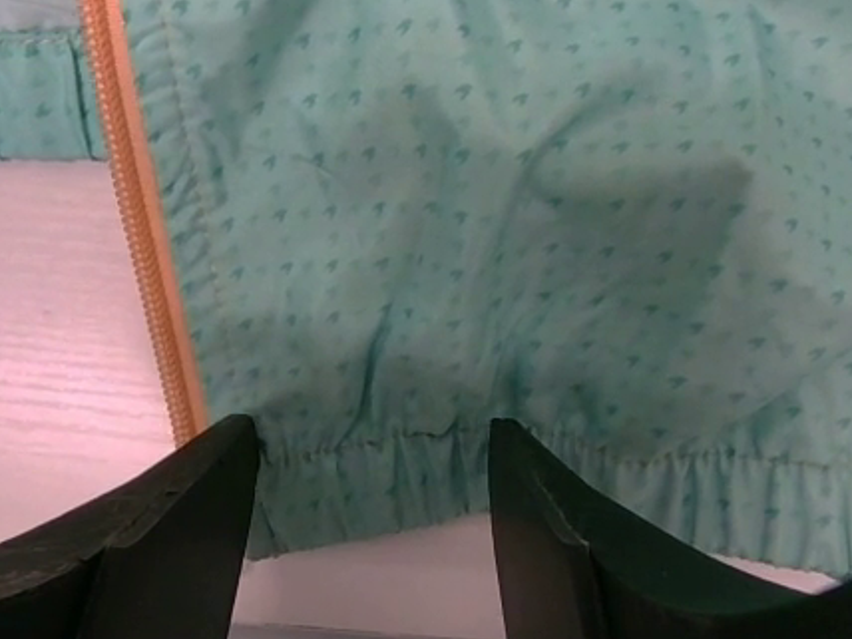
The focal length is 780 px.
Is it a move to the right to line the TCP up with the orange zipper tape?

no

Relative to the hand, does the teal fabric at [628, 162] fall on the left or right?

right

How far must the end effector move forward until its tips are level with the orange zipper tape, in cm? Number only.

2

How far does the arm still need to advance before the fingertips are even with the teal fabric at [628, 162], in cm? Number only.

2

